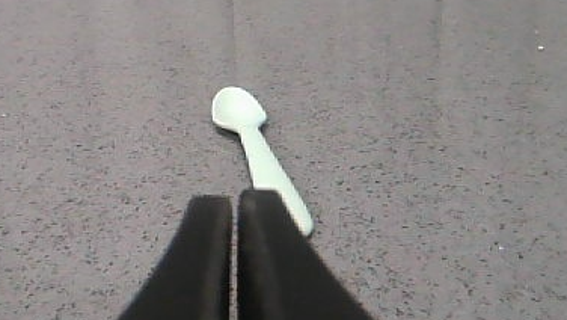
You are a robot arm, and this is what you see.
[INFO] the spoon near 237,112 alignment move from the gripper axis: 0.009m to the right, 0.125m down.
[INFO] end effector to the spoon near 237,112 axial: 0.308m.
